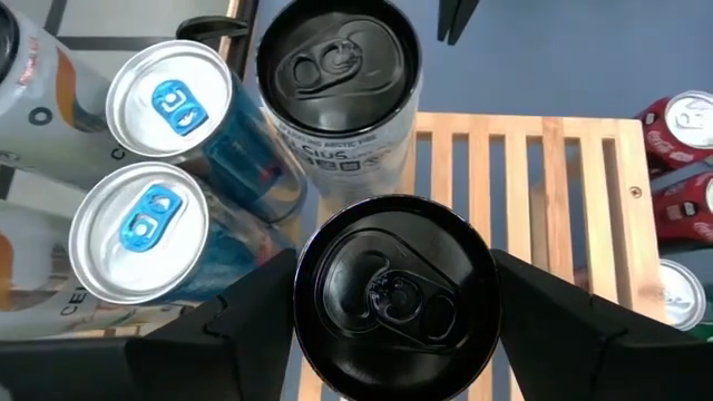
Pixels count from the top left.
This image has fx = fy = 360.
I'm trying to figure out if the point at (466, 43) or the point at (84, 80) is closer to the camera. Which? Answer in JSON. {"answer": "point at (84, 80)"}
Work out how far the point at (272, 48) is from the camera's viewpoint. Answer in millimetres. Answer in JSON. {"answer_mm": 118}
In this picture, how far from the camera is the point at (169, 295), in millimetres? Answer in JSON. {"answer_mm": 124}
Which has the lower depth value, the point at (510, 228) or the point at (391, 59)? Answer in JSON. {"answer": "point at (391, 59)"}
